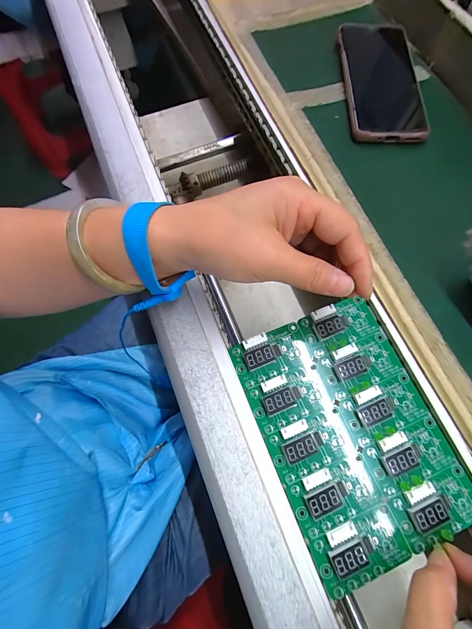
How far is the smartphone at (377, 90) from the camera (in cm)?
30.7
